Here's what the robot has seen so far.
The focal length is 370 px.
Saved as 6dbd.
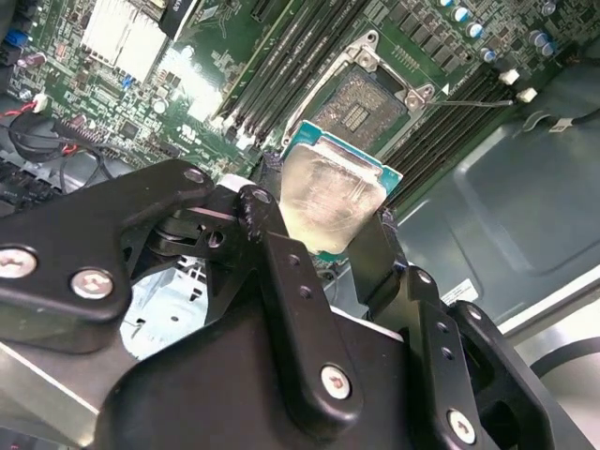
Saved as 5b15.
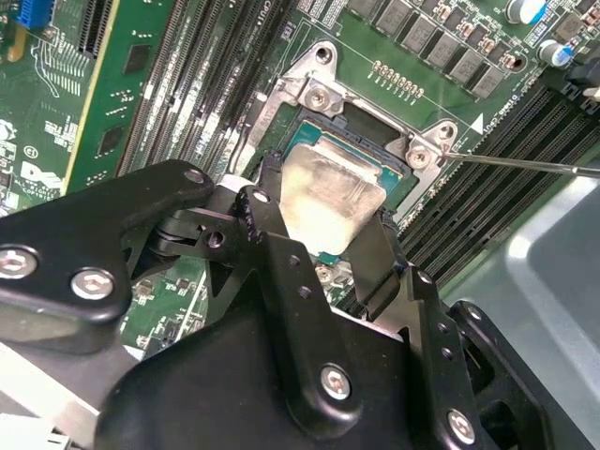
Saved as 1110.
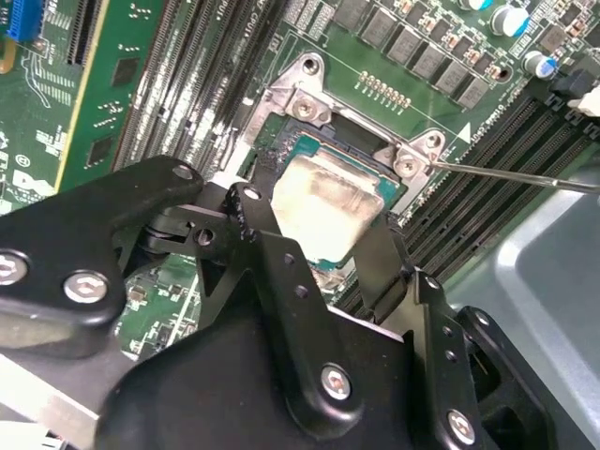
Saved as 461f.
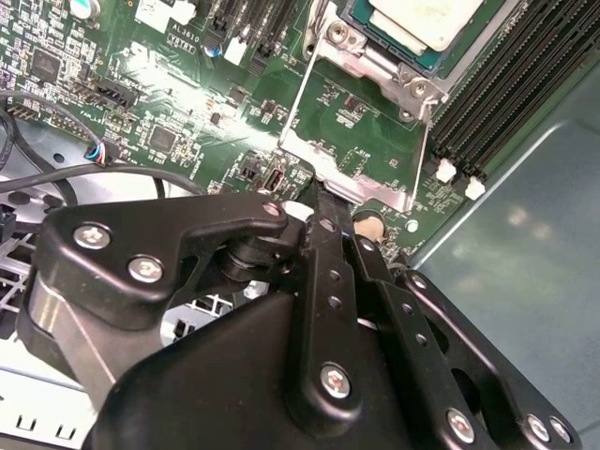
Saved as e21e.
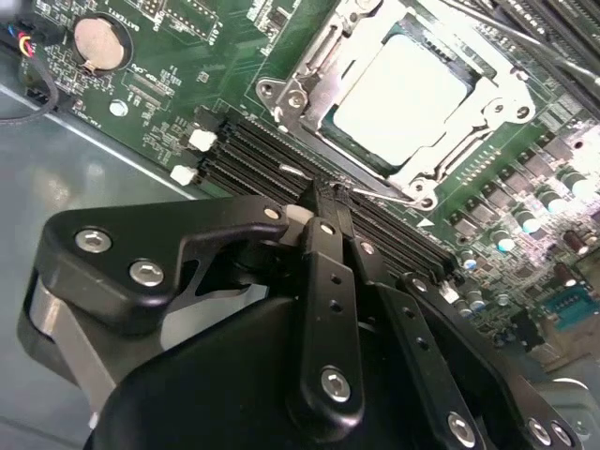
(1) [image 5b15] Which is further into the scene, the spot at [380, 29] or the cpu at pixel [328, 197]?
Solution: The cpu at pixel [328, 197].
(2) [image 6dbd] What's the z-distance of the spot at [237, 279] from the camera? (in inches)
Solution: ~3.8 inches.
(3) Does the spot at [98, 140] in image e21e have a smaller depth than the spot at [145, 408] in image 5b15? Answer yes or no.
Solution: No.
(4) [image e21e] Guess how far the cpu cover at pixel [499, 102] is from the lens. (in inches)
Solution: ~5.9 inches.
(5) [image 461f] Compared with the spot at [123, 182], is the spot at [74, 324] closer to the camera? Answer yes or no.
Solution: Yes.
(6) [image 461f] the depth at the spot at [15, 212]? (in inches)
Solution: ~8.4 inches.
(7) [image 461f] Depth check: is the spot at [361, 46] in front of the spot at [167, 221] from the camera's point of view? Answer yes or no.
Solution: No.
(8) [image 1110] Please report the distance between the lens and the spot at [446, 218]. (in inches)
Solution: ~6.5 inches.
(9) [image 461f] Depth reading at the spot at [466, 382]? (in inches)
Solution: ~3.8 inches.
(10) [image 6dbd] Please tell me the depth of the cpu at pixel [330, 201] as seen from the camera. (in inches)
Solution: ~5.8 inches.
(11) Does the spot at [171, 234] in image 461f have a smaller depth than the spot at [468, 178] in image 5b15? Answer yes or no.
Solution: Yes.
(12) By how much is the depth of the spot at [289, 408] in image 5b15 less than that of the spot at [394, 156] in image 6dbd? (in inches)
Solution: 9.1 inches.
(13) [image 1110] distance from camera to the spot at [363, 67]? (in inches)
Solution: ~5.1 inches.
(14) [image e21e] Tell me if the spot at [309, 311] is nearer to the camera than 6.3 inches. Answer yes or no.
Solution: Yes.
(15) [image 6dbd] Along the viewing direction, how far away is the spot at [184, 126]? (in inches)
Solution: ~11.2 inches.
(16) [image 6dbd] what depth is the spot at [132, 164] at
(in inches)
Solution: ~11.9 inches.
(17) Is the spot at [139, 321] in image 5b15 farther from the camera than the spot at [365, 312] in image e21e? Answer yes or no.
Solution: Yes.
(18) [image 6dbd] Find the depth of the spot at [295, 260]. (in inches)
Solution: ~3.5 inches.
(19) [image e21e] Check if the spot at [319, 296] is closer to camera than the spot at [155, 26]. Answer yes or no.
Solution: Yes.
